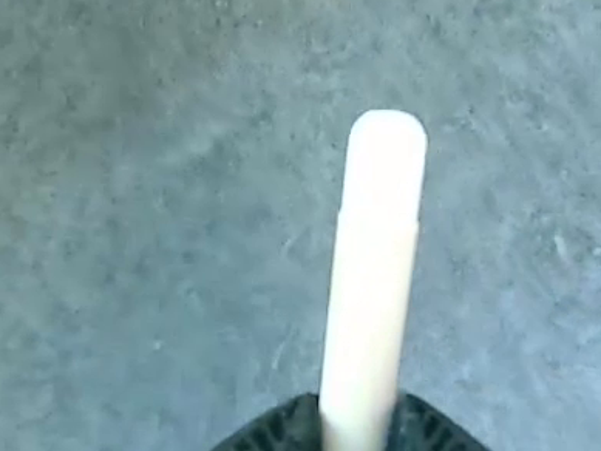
Question: quick check: the surface at column 462, row 65 or the pale pen near column 373, row 269 closer to cam?
Answer: pale pen near column 373, row 269

Question: How far off is the surface at column 105, row 280 from whoever took this picture? Measure in cm. Digits only.
Answer: 29.8

Question: Along the optical axis, what's the offset from the surface at column 394, row 56 to the surface at column 62, row 289? Measure in cm. Digits only.
Answer: 6.6

